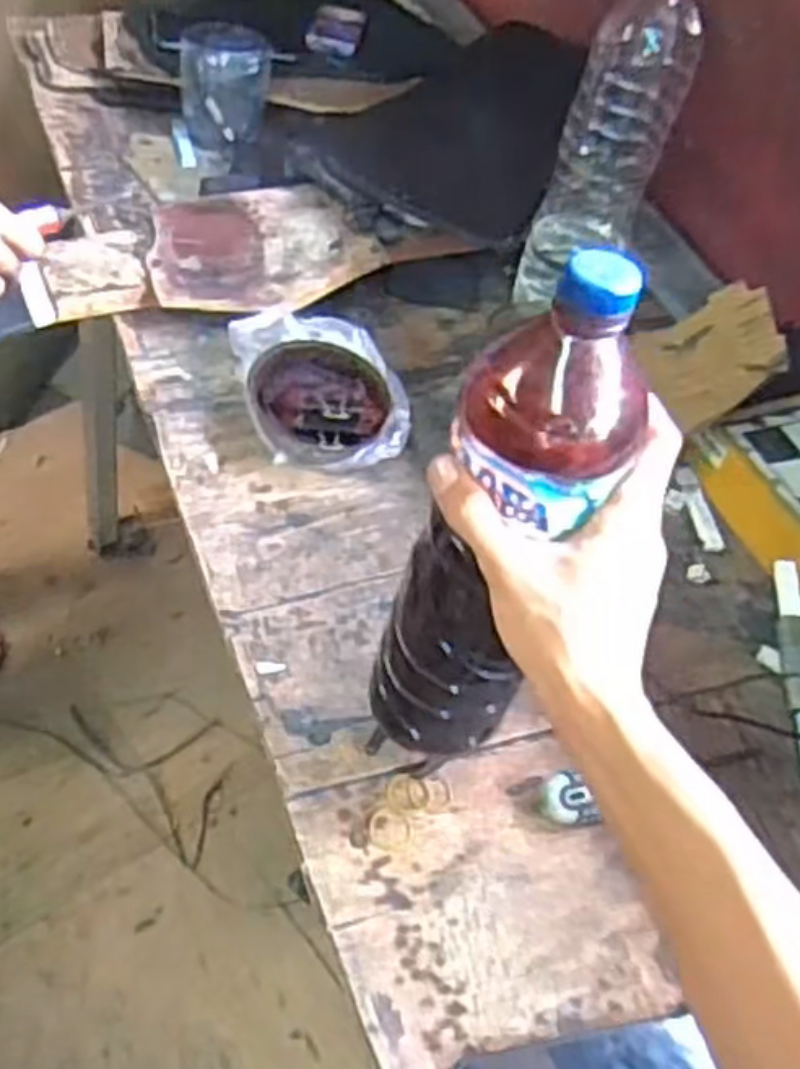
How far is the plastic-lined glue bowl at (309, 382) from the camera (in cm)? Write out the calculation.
Endpoints: (244, 396), (406, 396)
True size ≈ 14.1 cm
Size in the image = 406 - 244 = 162 px
Focal length ≈ 1040 px
Distance = focal length × true size / size in the image = 1040 × 14.1 / 162 = 90.5 cm
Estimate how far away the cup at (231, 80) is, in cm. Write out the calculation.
Endpoints: (223, 24), (223, 149)
True size ≈ 13.5 cm
Size in the image = 149 - 24 = 125 px
Distance = focal length × true size / size in the image = 1040 × 13.5 / 125 = 112.3 cm
